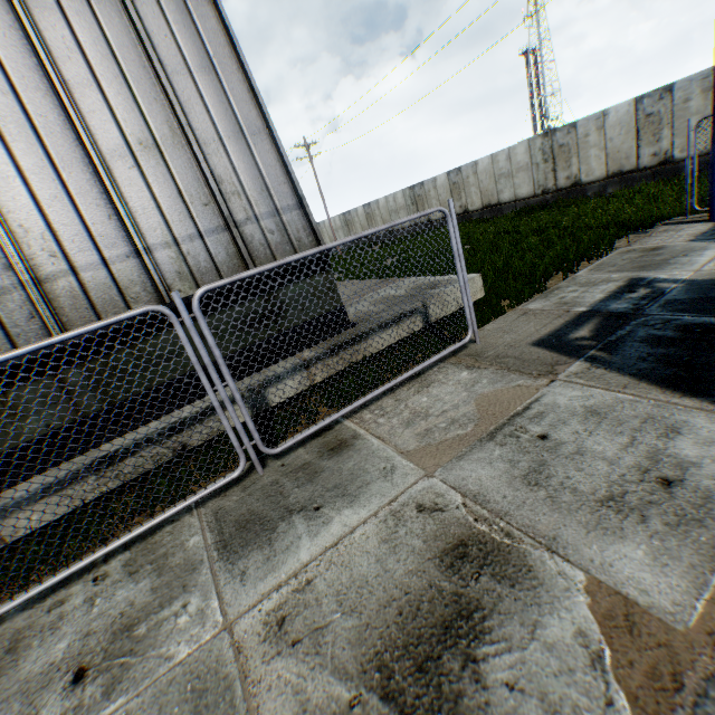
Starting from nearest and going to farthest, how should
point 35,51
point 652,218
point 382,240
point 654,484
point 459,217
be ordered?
point 654,484, point 35,51, point 652,218, point 459,217, point 382,240

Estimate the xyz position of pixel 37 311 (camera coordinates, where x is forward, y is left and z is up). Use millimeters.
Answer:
(4930, 4414, 639)

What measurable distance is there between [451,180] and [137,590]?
26.8 metres

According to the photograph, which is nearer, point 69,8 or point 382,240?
point 69,8

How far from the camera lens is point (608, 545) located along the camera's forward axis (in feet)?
7.47

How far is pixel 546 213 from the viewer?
16.0 m

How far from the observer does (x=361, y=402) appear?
15.4 ft

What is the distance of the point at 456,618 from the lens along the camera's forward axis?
2152mm

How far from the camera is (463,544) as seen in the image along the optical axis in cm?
259

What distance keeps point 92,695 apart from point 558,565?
10.4 feet

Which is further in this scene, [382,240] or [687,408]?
[382,240]

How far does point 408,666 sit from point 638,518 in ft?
5.76

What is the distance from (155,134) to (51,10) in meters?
1.99

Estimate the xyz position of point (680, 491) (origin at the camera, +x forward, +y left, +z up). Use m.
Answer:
(2.47, -2.23, -0.92)

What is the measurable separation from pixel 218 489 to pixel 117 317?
2174 millimetres

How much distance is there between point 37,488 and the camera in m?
4.48

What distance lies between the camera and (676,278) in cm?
576

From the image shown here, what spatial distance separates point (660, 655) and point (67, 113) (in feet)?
27.3

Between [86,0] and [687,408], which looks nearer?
[687,408]

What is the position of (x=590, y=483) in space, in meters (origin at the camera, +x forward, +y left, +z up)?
(2.74, -1.79, -0.96)

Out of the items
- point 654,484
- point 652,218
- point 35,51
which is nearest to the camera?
point 654,484

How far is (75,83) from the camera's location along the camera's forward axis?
5.25m

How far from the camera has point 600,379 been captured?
3908 millimetres
